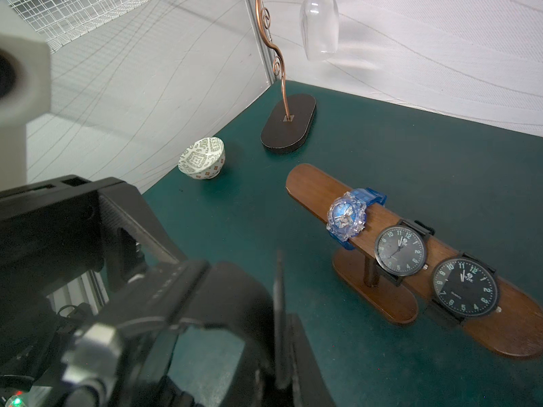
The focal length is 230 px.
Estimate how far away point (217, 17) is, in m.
0.599
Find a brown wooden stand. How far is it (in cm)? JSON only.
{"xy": [513, 331], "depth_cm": 15.5}
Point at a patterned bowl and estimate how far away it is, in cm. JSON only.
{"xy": [199, 158], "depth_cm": 59.4}
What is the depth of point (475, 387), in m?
0.248
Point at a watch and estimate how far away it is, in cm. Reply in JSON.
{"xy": [345, 215], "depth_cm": 21.9}
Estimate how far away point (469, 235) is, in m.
0.342
